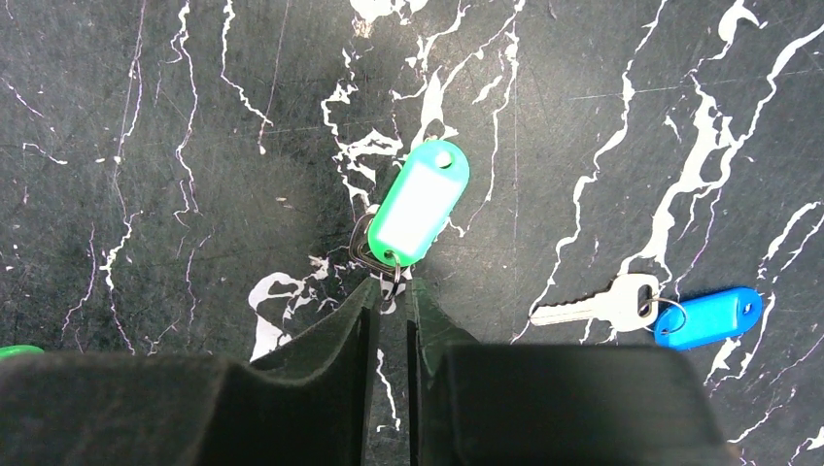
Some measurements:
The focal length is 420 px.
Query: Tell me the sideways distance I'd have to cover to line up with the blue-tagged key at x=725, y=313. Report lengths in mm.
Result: 139 to the right
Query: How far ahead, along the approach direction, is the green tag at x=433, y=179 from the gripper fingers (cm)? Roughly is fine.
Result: 3
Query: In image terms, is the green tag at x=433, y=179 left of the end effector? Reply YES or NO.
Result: NO
